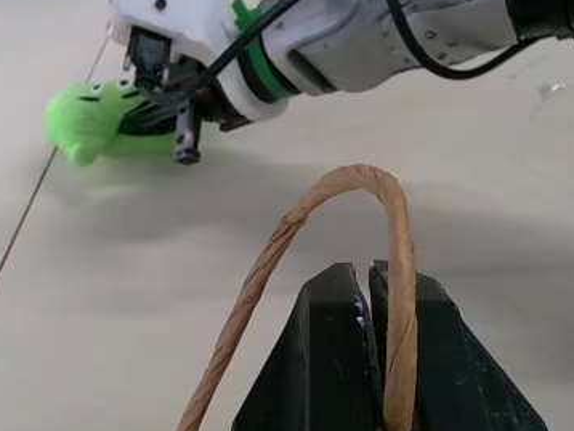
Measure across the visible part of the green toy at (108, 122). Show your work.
Actual size ≈ 4.6 cm
Opposite edges: (104, 81), (112, 156)
Size in pixels = √((112 - 104)² + (156 - 81)²) = 75 px
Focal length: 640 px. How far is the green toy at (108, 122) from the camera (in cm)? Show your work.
Depth = focal length · actual size / size in pixels = 640 · 4.6 / 75 = 39.3 cm
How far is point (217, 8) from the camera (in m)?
0.327
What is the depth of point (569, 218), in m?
0.355
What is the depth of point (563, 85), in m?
0.450
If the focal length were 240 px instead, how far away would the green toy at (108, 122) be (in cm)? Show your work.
Depth = focal length · actual size / size in pixels = 240 · 4.6 / 75 = 14.7 cm
